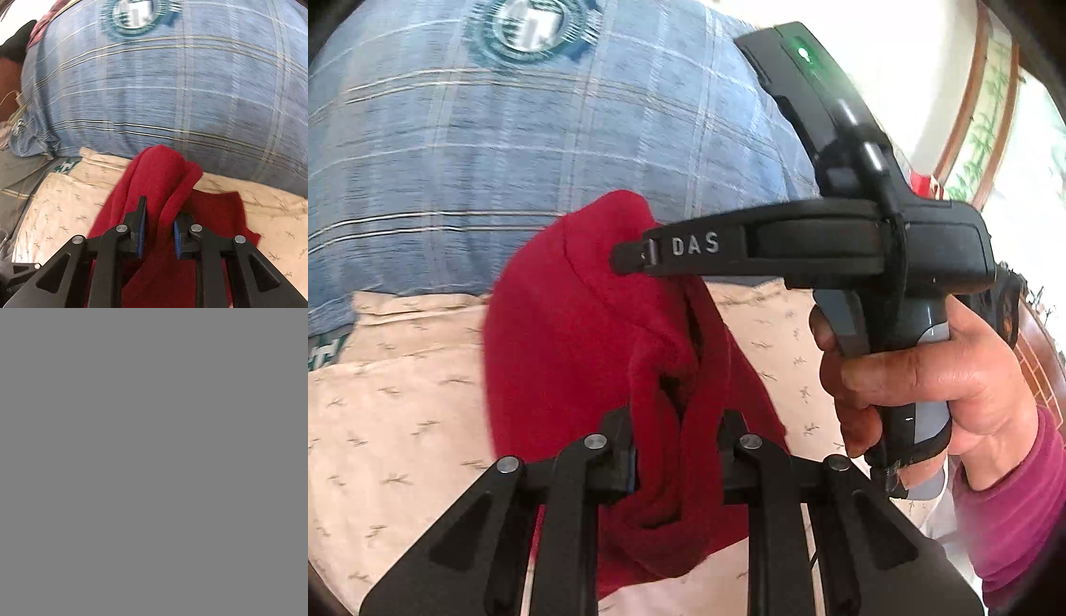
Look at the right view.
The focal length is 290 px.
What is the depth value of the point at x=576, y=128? 10.0 inches
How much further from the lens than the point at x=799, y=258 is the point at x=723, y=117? 10.1 inches
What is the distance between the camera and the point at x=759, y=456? 2.9 inches
